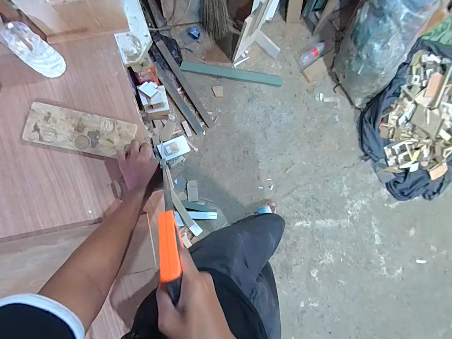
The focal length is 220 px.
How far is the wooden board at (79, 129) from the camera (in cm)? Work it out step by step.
Edges: (26, 119), (130, 142)
Actual size: about 25.6 cm
Size in pixels = sqrt((130 - 26)^2 + (142 - 119)^2) = 107 px
Distance from the camera = focal length * actual size / size in pixels = 220 * 25.6 / 107 = 52.6 cm
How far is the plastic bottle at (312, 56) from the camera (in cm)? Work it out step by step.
Edges: (298, 64), (327, 42)
Actual size: about 23.2 cm
Size in pixels = sqrt((327 - 298)^2 + (64 - 42)^2) = 36 px
Distance from the camera = focal length * actual size / size in pixels = 220 * 23.2 / 36 = 141.8 cm
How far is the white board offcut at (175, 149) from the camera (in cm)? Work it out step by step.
Edges: (159, 153), (187, 142)
Actual size: about 17.6 cm
Size in pixels = sqrt((187 - 159)^2 + (153 - 142)^2) = 30 px
Distance from the camera = focal length * actual size / size in pixels = 220 * 17.6 / 30 = 129.1 cm
